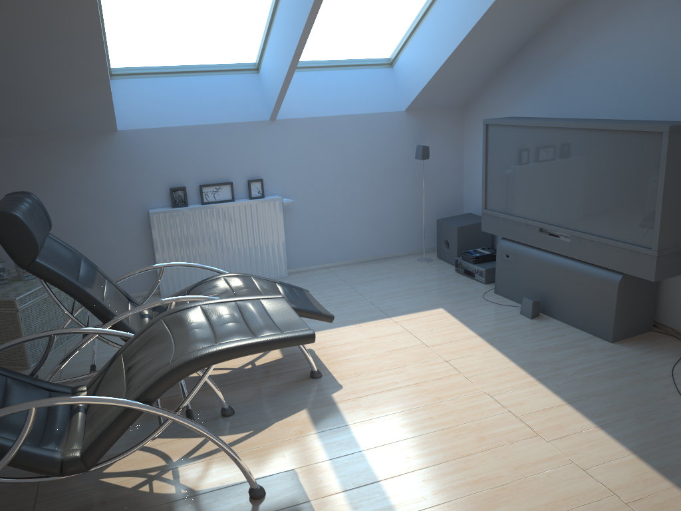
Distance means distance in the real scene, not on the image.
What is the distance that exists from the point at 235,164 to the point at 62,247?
2137mm

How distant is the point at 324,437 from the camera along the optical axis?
10.1 feet

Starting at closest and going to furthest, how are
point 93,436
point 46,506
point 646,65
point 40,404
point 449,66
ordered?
point 40,404
point 93,436
point 46,506
point 646,65
point 449,66

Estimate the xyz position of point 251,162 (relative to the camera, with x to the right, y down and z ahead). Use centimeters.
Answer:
(-83, -86, 549)

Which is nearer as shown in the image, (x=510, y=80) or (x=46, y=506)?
(x=46, y=506)

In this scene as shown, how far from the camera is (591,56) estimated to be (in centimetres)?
441

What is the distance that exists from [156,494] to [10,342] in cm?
102

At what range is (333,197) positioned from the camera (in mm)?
5858

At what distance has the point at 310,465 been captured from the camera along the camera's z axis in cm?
286

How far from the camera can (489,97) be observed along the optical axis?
224 inches

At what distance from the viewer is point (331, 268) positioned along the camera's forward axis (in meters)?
5.98

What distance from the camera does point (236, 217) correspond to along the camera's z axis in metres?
5.44

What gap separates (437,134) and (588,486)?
13.6ft

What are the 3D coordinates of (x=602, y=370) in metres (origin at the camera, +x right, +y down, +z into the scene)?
(1.61, 0.71, 3.63)

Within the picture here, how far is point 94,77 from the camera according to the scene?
13.7ft

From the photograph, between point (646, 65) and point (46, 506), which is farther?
point (646, 65)

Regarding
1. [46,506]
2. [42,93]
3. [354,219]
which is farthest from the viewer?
[354,219]

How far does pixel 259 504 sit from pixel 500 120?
11.2 feet

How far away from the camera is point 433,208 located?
6.29m

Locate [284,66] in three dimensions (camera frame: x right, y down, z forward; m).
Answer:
(-0.44, -1.51, 4.72)

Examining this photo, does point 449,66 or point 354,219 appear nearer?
point 449,66

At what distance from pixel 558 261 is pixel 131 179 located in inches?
142

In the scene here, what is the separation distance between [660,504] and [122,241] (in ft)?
14.6
